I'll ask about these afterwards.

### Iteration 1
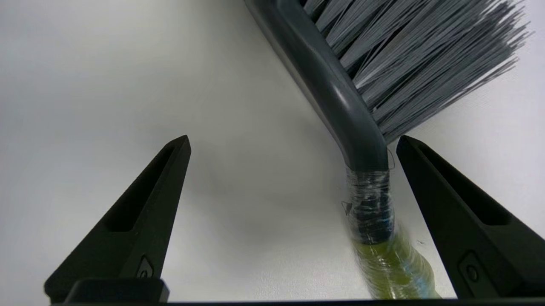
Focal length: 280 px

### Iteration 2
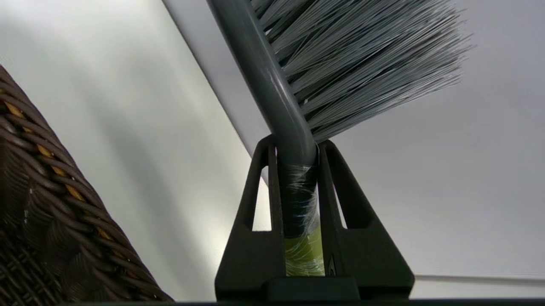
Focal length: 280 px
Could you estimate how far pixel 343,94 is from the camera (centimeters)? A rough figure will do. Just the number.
11

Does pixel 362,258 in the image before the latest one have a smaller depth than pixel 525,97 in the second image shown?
yes

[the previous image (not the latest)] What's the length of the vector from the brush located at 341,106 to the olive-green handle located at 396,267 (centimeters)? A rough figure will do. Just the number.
7

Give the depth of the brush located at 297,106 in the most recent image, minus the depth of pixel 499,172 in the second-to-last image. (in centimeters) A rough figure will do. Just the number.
-3

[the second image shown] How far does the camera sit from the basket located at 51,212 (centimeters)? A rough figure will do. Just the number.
12

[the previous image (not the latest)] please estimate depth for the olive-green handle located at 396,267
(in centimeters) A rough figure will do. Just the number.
11

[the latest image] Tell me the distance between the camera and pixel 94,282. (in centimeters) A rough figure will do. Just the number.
12

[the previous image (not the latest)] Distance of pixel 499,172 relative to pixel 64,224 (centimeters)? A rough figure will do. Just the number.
24

